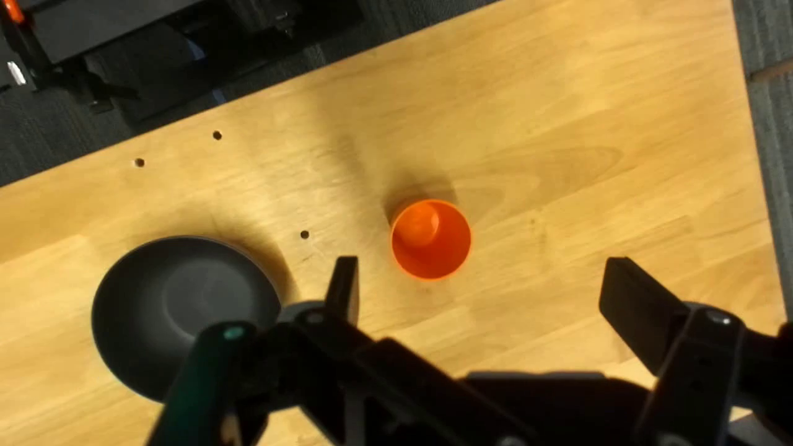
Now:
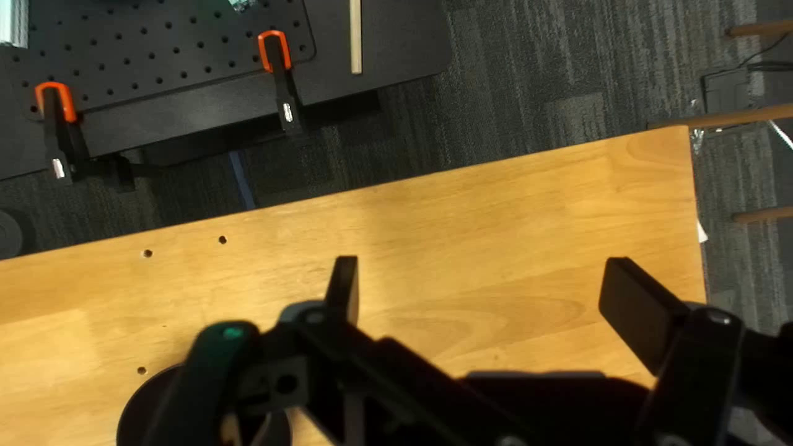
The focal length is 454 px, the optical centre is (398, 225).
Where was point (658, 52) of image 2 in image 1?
out of view
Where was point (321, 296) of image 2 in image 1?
[335, 182]
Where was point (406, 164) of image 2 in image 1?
hidden
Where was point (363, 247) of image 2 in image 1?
[371, 120]
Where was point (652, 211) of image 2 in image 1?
[686, 31]
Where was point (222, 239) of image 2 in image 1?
[216, 134]
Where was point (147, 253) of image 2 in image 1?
[139, 161]
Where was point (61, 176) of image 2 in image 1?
[21, 82]
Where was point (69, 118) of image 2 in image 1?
[16, 16]
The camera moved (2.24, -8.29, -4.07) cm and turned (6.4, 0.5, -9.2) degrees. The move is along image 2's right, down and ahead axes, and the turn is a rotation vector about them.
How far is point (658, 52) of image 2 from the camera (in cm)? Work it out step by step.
Match in image 1: out of view, so can't triangulate
Depth by eye ≈ 129.0 cm
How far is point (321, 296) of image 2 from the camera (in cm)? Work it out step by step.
Match in image 1: (335, 182)
Lens distortion: small
With the camera's turn undone = (335, 182) rotated by (-6.4, -0.5, 9.2) degrees = (335, 223)
Shift in y = 223 - 296 = -73 px
Pixels from centre = 223 - 225 = -2 px
Depth = (focal length × move down - pixels from centre × move ahead) / shift = (454 × (-8.29) - (-2) × (-4.07)) / (-73) = (-3763.66 - 8.14) / (-73) = -3771.8 / (-73) = 51.7 cm
